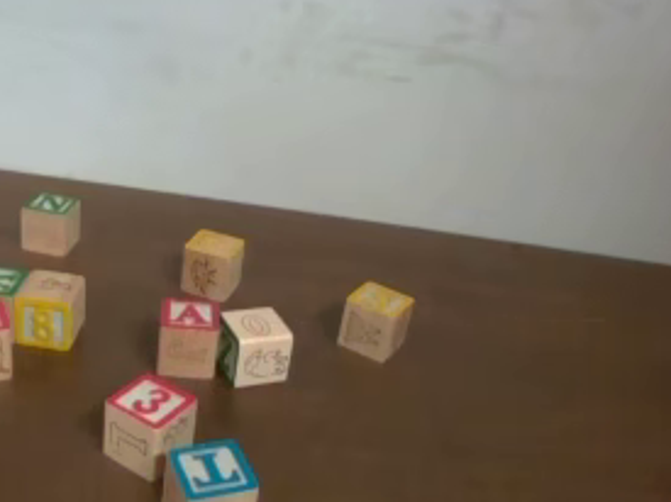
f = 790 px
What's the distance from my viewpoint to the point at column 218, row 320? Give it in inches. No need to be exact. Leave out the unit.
16
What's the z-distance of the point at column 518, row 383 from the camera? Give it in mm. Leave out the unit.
469
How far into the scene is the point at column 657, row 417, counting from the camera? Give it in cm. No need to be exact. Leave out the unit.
47
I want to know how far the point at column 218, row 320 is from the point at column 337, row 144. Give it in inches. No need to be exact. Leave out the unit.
10
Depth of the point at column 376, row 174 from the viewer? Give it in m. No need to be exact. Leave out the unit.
0.62
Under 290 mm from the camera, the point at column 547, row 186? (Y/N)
N.
